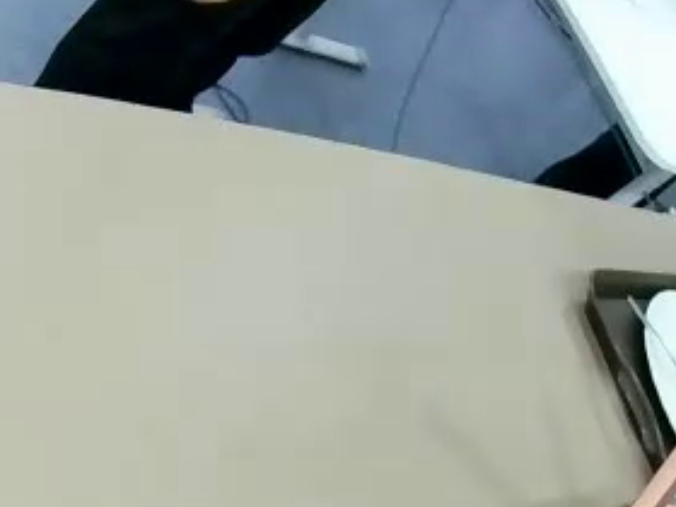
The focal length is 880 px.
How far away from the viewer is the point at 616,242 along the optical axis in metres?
0.950

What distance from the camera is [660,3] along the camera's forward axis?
174.6 cm

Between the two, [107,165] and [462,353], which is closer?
[107,165]

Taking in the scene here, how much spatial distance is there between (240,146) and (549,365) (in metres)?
0.326

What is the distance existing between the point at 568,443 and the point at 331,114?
5.253 ft

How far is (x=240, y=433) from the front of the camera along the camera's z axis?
0.510m

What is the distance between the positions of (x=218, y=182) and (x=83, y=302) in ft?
0.516

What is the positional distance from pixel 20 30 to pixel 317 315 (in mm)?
1382

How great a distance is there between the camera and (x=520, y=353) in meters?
0.725

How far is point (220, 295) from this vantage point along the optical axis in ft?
1.827

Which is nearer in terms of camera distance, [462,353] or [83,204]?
[83,204]

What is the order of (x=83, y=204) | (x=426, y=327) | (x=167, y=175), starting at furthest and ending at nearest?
(x=426, y=327) → (x=167, y=175) → (x=83, y=204)

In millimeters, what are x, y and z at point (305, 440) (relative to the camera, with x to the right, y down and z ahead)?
(-20, 116, 536)

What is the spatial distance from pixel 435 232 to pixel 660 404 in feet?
0.956

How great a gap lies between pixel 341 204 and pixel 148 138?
166 mm

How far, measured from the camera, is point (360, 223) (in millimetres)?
685

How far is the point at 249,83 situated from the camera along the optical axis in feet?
6.822

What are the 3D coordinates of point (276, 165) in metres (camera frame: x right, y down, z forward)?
(-0.046, -0.067, 0.659)

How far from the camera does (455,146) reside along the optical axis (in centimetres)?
250.3

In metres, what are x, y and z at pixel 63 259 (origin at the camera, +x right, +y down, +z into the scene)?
(-0.161, 0.002, 0.498)

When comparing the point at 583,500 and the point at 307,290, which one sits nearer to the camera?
the point at 307,290

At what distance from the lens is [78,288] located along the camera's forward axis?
0.493 m

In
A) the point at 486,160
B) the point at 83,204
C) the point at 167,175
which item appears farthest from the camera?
the point at 486,160
